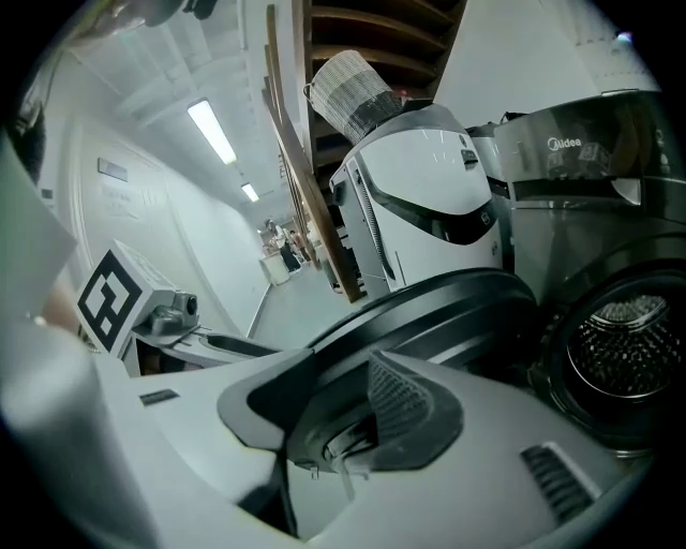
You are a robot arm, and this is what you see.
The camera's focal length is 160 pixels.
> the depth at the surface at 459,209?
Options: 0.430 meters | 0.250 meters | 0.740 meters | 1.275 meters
0.430 meters
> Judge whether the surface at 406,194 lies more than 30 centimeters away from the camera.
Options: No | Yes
Yes
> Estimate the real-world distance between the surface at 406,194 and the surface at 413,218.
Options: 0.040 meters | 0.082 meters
0.082 meters
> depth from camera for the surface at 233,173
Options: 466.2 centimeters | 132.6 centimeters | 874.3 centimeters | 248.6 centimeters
248.6 centimeters
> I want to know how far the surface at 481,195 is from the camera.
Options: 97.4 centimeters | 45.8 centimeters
45.8 centimeters
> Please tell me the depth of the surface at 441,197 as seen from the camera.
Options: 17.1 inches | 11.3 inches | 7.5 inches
17.1 inches
